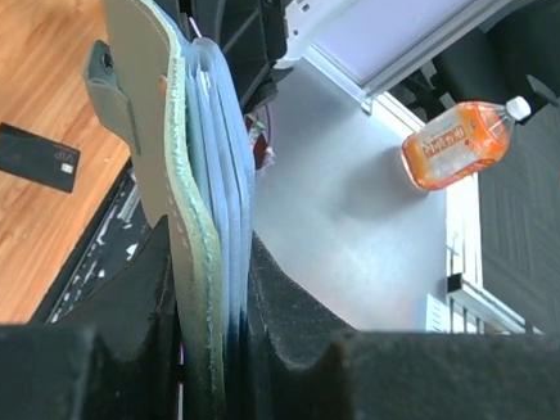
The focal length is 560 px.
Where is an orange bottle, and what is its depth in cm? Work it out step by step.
Position in the image: (461, 143)
Opposite edges: (406, 168), (529, 107)
Size in the image = √((529 − 406)² + (168 − 107)²) = 137 px
True size ≈ 20.2 cm
Depth = focal length × true size ÷ size in the image = 560 × 20.2 ÷ 137 = 82.6 cm
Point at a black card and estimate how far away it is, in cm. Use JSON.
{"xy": [31, 157], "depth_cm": 55.2}
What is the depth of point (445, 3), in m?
0.838
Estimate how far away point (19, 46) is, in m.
0.606
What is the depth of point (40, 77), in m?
0.603
